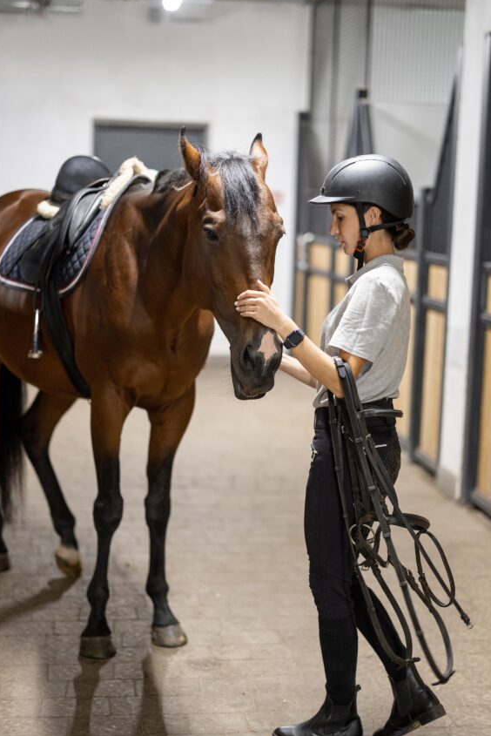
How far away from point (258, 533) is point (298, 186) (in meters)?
6.10

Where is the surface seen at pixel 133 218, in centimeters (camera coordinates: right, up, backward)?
(-34, 45, -306)

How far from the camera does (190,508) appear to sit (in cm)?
475

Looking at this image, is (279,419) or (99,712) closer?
(99,712)

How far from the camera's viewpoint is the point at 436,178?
18.3 ft

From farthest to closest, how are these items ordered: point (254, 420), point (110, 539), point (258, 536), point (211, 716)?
1. point (254, 420)
2. point (258, 536)
3. point (110, 539)
4. point (211, 716)

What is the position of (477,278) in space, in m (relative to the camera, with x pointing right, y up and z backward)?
(1.11, 0.43, -4.80)

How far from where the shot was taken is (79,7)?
28.9ft

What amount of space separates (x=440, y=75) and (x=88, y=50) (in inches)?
135

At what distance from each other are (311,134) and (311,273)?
150cm

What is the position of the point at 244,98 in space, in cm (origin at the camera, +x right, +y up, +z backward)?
(-1, 261, -976)

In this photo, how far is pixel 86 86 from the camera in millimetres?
9541

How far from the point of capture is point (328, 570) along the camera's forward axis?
7.71 feet

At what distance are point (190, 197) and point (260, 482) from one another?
2.77m

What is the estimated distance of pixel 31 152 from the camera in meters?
9.55

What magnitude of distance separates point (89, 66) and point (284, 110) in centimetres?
191

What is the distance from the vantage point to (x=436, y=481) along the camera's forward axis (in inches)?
208

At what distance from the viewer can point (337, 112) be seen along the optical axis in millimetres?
8831

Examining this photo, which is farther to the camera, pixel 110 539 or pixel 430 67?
pixel 430 67

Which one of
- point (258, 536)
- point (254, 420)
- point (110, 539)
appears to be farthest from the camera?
point (254, 420)

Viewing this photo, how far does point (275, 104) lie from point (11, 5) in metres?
2.60

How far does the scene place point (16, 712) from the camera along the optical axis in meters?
2.66

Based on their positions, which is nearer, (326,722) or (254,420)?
(326,722)
